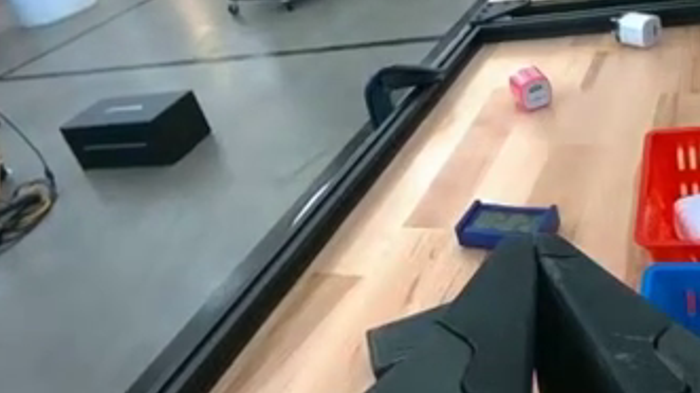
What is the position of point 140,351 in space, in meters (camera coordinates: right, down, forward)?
(-0.528, 0.397, 1.926)

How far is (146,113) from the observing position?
9.618ft

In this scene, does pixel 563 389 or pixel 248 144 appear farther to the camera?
pixel 248 144

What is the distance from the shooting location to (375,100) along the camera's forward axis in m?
0.687

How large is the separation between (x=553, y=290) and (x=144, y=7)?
5.621m

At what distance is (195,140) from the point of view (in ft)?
9.901

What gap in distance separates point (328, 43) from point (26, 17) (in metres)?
2.886

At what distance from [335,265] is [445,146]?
15.8 cm

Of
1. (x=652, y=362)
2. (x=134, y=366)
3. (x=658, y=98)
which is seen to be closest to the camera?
(x=652, y=362)

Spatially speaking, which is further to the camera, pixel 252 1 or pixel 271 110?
pixel 252 1

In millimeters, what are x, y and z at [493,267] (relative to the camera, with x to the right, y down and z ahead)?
(19, 9, 90)

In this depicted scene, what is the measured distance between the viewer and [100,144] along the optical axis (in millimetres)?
3059

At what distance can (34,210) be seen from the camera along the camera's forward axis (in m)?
2.912

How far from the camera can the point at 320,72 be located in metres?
3.208

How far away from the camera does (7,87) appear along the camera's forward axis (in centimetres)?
454.7

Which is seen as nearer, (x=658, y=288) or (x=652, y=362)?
(x=652, y=362)

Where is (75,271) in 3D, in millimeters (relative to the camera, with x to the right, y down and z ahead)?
(-866, 234, 2406)

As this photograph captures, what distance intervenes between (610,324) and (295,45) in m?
3.696

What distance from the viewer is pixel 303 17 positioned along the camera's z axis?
4022mm

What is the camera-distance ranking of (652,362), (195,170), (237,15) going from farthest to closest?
(237,15) → (195,170) → (652,362)

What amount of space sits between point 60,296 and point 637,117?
6.973 feet

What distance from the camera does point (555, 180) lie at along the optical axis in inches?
19.54

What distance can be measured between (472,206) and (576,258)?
1.273 ft
